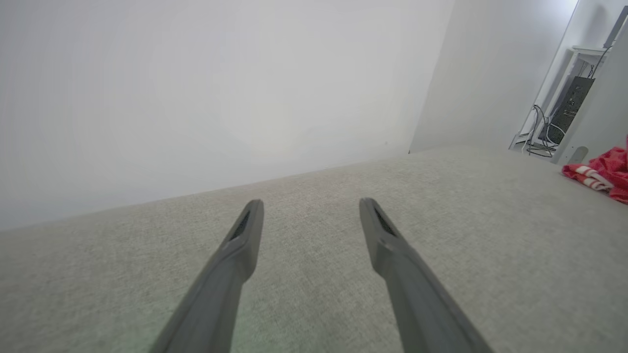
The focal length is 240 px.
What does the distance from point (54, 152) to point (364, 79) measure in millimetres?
489

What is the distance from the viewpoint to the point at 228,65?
0.342 m

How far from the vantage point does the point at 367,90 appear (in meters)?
0.507

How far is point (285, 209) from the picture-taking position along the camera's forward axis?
0.724 ft

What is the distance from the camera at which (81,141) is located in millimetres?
282

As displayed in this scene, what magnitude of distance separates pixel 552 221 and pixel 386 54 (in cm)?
40.2

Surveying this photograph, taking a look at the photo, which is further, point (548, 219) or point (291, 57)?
point (291, 57)

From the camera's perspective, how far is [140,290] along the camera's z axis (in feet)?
0.451

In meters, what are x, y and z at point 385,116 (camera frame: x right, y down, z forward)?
(0.172, -0.119, 0.569)

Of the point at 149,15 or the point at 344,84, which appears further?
the point at 344,84

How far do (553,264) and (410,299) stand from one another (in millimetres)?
194

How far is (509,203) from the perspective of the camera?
0.255 meters

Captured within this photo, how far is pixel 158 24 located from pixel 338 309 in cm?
34.7

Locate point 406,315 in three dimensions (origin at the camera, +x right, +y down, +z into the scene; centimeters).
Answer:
(2.5, 4.0, 6.4)

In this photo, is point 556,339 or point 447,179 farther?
point 447,179

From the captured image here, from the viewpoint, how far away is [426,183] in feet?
0.934

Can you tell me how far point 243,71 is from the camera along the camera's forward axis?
0.356 meters
